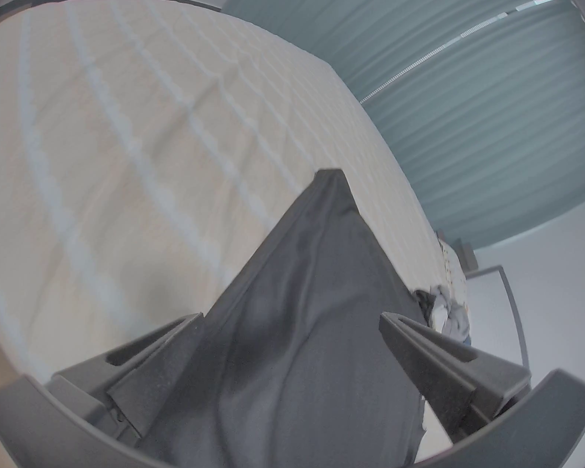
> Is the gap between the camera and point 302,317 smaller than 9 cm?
No.
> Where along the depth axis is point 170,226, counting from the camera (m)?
Looks like 0.132 m.
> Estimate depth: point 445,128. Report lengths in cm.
Roughly 106.3 cm from the viewpoint.
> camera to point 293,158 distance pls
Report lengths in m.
About 0.273 m.
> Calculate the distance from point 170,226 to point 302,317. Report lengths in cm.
It's about 14.3 cm.
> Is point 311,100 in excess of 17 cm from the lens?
Yes.
